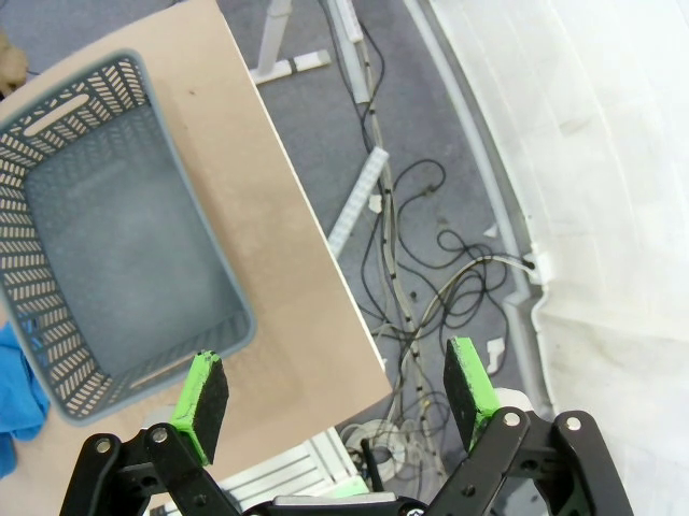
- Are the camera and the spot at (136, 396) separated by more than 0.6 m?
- No
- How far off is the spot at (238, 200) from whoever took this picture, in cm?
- ~43.3 cm
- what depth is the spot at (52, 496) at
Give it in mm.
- ~375 mm
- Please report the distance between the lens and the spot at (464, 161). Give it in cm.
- ~151.5 cm
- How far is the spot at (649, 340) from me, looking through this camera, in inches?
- ~40.3 in
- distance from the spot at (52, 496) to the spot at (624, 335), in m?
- ~1.617 m
